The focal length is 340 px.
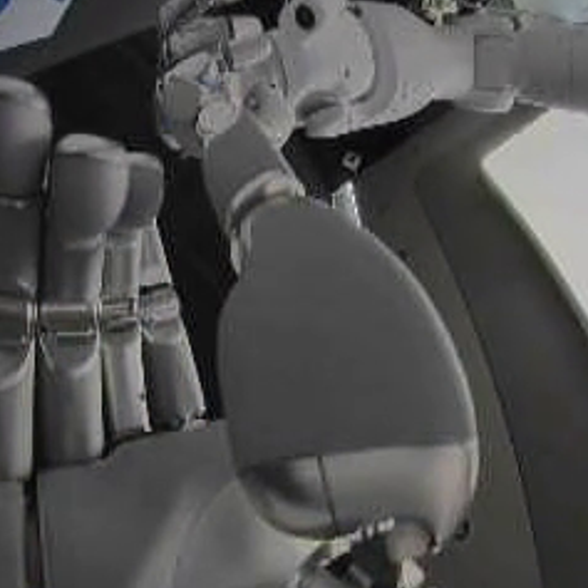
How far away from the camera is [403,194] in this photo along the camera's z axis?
8.866 ft

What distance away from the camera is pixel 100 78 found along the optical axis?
90.6 cm

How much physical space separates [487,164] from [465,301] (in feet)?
2.696

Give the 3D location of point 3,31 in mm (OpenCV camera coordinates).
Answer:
(-232, -173, 167)

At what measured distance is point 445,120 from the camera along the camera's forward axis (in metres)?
2.675

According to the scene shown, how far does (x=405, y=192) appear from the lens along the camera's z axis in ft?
8.827

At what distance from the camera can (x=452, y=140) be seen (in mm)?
2541

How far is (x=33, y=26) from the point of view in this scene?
20.1cm

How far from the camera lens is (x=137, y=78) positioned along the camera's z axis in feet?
3.578

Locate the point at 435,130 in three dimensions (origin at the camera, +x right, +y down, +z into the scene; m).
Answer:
(1.280, -1.078, 2.713)

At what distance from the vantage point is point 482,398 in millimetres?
1723

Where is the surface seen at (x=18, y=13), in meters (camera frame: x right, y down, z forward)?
(-0.218, -0.184, 0.168)

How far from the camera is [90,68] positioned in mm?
871
